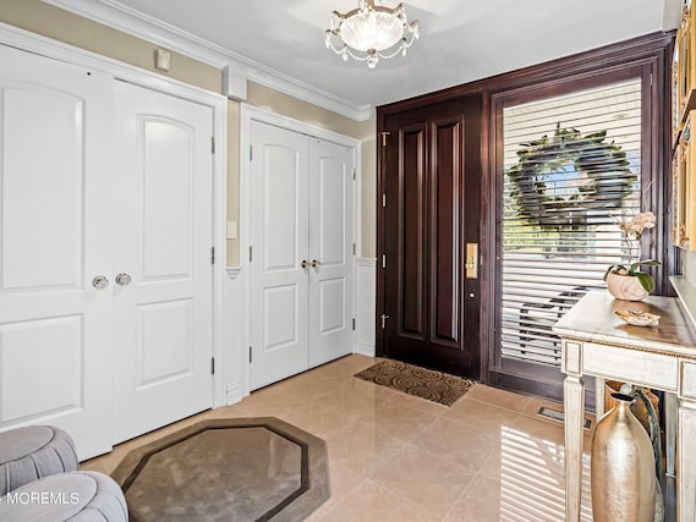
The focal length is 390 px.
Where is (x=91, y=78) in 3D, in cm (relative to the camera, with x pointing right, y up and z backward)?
(-140, 100, -214)

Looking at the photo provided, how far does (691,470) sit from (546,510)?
716mm

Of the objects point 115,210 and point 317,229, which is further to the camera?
point 317,229

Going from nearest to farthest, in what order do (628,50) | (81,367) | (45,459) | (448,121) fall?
(45,459) < (81,367) < (628,50) < (448,121)

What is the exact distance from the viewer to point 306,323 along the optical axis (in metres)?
3.55

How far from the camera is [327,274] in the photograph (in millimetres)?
3737

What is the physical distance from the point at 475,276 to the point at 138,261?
8.18 ft

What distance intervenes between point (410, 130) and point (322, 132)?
2.70 ft

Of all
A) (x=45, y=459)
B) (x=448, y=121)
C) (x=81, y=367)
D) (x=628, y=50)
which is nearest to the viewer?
(x=45, y=459)

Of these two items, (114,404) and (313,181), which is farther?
(313,181)

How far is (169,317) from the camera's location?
254 cm

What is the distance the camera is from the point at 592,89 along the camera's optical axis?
2726 mm

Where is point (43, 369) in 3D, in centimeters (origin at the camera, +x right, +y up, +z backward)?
(-157, -56, -201)

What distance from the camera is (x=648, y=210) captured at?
8.19 ft

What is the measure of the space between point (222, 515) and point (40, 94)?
2.21 meters

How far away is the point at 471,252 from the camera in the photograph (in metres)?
3.26

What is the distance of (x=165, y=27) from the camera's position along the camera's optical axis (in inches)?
94.0

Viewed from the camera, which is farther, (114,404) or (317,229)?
(317,229)

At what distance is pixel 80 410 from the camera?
2.13 metres

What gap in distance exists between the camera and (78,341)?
213 centimetres

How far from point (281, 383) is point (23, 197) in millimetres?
2183

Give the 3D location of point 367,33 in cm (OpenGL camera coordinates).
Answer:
(10, 115, -197)

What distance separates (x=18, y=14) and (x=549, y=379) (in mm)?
3895
